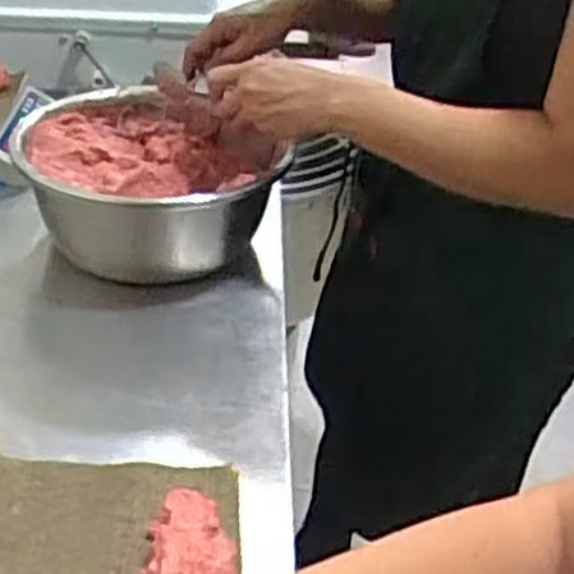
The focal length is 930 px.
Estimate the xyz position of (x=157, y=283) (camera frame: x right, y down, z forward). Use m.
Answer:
(-0.132, -0.004, 0.950)

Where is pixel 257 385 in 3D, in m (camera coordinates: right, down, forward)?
(-0.026, 0.086, 0.821)

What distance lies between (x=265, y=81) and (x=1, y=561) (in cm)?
49.2

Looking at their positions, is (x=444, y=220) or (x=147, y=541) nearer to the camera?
(x=147, y=541)

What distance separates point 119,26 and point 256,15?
55.1 centimetres

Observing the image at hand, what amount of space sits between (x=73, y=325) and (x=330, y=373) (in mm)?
489

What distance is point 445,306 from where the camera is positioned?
114.5 cm

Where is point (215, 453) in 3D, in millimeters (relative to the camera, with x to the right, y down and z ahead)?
(-57, 131, 735)

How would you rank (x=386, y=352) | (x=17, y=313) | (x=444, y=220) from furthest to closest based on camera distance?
(x=386, y=352) > (x=444, y=220) > (x=17, y=313)

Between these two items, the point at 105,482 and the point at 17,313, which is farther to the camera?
the point at 17,313

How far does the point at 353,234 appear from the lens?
1.071 metres

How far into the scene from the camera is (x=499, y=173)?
81.5 cm

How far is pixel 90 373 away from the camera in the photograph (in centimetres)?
81.9

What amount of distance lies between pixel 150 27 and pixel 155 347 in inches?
30.66

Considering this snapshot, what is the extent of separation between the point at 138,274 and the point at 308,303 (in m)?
0.791

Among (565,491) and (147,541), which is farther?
(147,541)

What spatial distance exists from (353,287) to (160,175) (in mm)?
324

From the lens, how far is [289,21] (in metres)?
1.020

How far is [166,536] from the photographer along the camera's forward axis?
2.073 ft

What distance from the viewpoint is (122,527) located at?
2.180 ft

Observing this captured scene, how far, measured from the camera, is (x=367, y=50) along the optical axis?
1.099 m

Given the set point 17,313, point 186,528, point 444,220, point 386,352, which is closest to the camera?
point 186,528

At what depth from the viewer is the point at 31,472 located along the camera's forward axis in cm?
70.2
